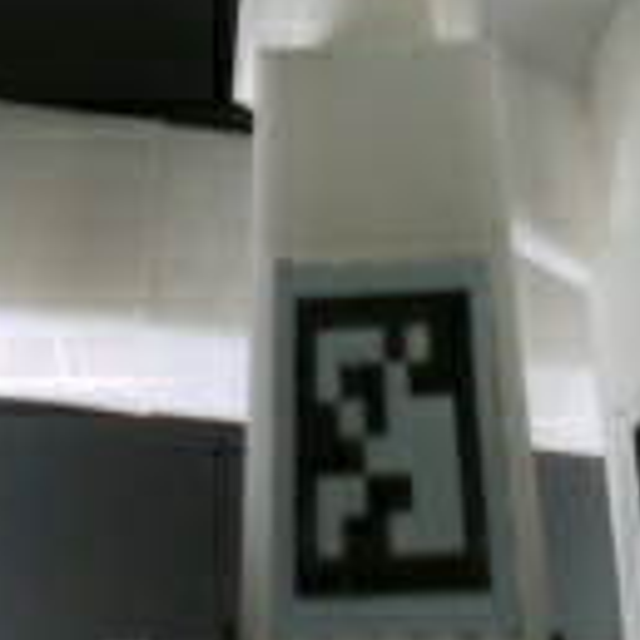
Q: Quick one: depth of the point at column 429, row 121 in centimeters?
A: 8.2
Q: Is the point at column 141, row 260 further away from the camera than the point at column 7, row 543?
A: Nope
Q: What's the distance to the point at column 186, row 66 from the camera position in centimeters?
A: 16.0
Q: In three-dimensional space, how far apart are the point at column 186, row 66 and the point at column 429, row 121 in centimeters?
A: 8.8
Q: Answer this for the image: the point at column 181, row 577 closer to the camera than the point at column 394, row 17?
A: Nope
